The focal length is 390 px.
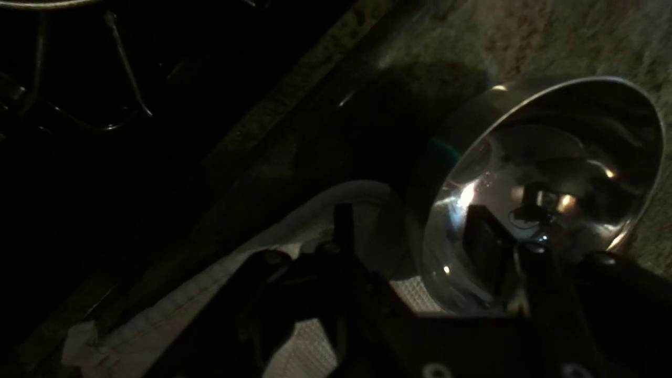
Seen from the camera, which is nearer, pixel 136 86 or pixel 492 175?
pixel 492 175

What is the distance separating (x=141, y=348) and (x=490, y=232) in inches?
7.22

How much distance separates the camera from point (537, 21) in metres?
0.189

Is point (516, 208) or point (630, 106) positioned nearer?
point (630, 106)

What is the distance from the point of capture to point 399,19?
17.8 centimetres

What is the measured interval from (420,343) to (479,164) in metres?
0.138

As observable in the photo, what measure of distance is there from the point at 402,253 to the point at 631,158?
118 mm

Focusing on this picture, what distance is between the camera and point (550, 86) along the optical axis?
5.42 inches

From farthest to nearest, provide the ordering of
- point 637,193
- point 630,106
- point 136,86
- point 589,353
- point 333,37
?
1. point 333,37
2. point 136,86
3. point 637,193
4. point 630,106
5. point 589,353

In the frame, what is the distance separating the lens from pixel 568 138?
178mm

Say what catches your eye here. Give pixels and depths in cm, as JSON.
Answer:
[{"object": "silver bowl", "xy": [546, 152], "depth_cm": 18.5}]

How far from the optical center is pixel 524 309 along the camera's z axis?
0.308 ft

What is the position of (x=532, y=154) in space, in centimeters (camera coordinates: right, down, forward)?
(9.4, -1.8, 18.7)

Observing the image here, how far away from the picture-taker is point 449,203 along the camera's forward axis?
0.195 m

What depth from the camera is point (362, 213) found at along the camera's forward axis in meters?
0.201

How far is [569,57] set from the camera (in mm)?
204

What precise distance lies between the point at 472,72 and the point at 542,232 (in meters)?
0.087

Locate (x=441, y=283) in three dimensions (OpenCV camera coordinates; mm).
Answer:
(49, 45, 186)
